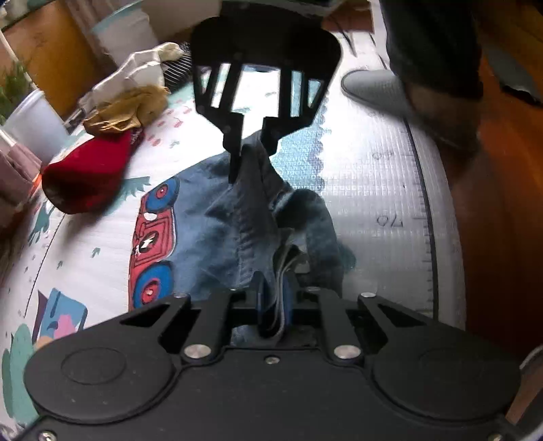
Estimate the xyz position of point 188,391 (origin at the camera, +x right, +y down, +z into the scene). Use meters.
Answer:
(-0.019, 0.039, 0.045)

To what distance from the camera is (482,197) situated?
0.776ft

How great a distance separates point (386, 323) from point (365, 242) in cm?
19.3

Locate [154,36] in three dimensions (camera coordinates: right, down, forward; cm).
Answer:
(-69.2, -108.3, 107.5)

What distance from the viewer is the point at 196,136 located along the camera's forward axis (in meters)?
0.476

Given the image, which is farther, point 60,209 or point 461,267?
point 60,209

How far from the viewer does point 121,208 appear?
16.47 inches

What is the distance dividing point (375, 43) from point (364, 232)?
0.644 m

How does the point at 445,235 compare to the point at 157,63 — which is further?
the point at 157,63

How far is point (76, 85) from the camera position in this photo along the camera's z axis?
113.9cm

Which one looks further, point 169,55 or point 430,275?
point 169,55

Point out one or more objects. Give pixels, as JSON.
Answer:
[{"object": "denim garment", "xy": [237, 221]}]

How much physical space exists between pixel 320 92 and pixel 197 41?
4.10 inches

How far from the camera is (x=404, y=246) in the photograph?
0.239 meters

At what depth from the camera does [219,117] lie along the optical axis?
18.4cm

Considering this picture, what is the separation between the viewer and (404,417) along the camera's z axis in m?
0.036

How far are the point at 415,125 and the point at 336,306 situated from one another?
368mm

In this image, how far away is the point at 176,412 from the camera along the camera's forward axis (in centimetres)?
3.8
